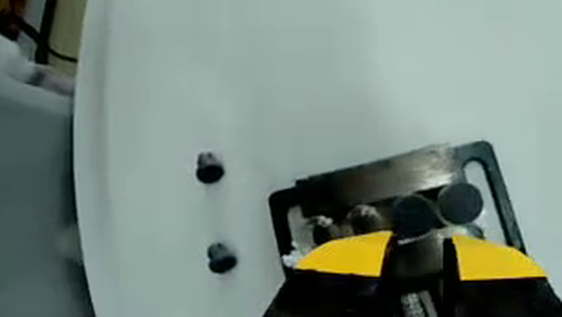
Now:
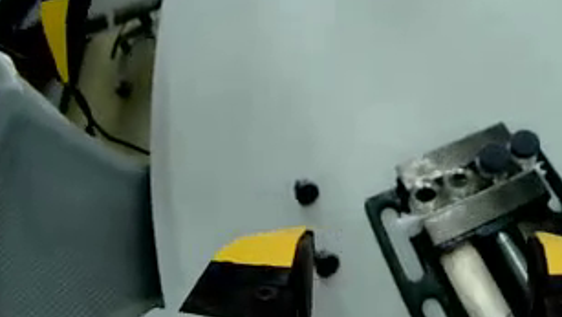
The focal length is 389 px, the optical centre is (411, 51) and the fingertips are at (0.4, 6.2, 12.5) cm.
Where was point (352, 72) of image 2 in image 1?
[294, 14]
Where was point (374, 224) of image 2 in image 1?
[276, 221]
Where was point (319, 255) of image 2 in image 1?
[216, 249]
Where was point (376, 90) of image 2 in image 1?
[316, 47]
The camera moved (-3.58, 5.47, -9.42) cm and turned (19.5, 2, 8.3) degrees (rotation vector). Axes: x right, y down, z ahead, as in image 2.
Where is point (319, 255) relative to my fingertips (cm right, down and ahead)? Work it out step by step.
Match in image 1: (216, 249)
Lens distortion: too large to triangulate
Depth ≈ 22.5 cm
Right of the camera ≈ -6.1 cm
Down from the camera ≈ 13.4 cm
From the fingertips = (right, down, depth) − fingertips = (-6.1, 13.4, 22.5) − (0.4, 6.2, 12.5) = (-6.5, 7.2, 10.0) cm
Between the fingers? no
